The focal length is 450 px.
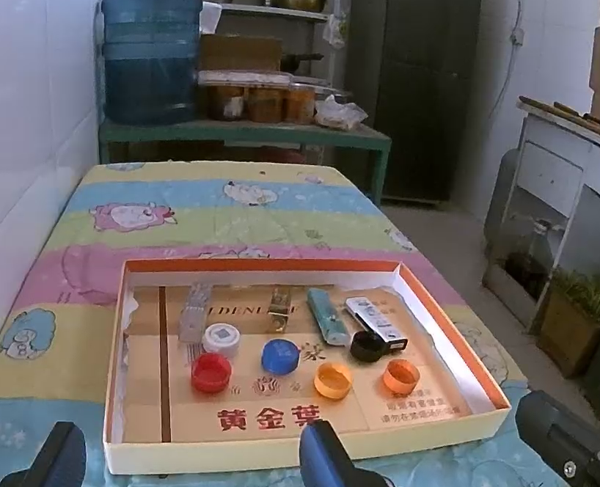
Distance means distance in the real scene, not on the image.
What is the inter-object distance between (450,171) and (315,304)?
2280mm

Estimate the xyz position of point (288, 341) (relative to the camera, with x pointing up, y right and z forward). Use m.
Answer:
(-0.079, -0.008, 0.362)

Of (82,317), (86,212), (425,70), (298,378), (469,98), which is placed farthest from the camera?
(469,98)

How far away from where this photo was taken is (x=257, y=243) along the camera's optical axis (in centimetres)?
55.6

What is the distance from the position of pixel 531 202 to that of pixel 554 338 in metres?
0.505

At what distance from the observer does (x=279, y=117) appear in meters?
1.264

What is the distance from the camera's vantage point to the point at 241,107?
47.91 inches

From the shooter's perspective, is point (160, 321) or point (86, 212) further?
point (86, 212)

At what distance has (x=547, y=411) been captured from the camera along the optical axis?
12.7 centimetres

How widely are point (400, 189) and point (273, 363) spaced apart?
220.0 centimetres

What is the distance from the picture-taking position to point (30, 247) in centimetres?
45.3

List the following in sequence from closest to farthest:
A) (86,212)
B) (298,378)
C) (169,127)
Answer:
1. (298,378)
2. (86,212)
3. (169,127)

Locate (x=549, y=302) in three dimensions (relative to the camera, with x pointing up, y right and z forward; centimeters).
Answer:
(-16.0, 86.9, 136.9)

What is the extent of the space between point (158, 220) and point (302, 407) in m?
0.366

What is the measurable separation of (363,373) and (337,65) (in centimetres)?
216.0

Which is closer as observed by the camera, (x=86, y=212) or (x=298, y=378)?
(x=298, y=378)

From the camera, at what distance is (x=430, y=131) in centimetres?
232.7

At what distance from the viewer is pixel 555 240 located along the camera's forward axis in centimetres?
149.4

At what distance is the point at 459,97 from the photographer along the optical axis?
2.285m

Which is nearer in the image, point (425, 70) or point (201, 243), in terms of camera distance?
point (201, 243)

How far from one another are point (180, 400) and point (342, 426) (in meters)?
0.121

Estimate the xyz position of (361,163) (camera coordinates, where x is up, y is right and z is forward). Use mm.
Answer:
(427, 338, 2368)

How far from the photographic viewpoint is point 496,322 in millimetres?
1512
